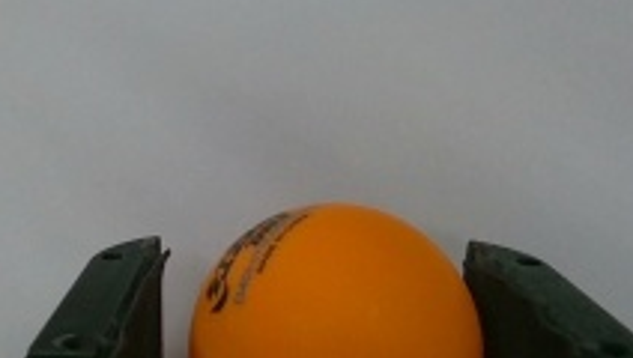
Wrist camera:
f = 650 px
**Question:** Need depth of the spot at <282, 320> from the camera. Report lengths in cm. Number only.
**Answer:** 6.5

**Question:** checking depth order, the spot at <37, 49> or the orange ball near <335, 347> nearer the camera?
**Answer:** orange ball near <335, 347>

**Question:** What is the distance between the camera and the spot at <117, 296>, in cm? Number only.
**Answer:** 7.6

